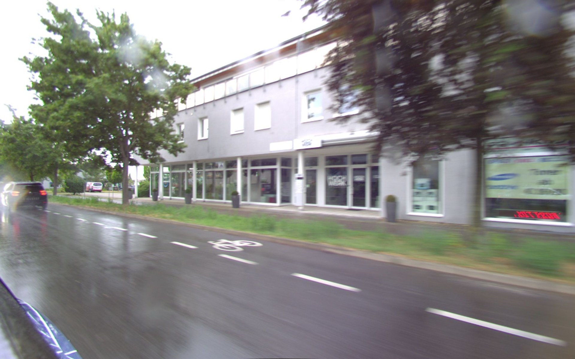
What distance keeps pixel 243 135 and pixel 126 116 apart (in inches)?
262

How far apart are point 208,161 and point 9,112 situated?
1883cm

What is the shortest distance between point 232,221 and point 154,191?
21.7 meters

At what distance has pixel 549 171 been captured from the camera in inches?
360

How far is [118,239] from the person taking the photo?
47.8 ft

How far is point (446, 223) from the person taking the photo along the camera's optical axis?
35.4 ft

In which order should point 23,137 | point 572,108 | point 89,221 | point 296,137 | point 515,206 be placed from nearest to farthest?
1. point 572,108
2. point 515,206
3. point 89,221
4. point 296,137
5. point 23,137

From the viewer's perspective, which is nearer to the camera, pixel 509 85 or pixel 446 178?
pixel 509 85

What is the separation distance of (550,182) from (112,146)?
66.6ft

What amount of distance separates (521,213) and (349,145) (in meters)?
6.53

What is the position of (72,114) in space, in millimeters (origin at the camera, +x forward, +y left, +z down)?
(12798, 9009, -2675)

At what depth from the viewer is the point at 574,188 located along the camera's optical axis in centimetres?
868

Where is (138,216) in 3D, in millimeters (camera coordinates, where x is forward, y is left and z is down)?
(13534, 6548, 1672)

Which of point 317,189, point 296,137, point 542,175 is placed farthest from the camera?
point 317,189

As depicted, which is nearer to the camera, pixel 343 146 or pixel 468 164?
pixel 468 164

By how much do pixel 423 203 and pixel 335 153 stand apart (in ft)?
18.2

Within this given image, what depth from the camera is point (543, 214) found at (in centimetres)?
923

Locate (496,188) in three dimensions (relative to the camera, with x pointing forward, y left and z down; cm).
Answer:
(999, -715, 32)

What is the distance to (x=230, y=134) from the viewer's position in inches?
750

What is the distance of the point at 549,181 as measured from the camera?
914cm

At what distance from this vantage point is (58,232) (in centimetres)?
989

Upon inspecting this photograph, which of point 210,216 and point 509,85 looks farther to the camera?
point 210,216

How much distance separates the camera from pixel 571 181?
8794 millimetres
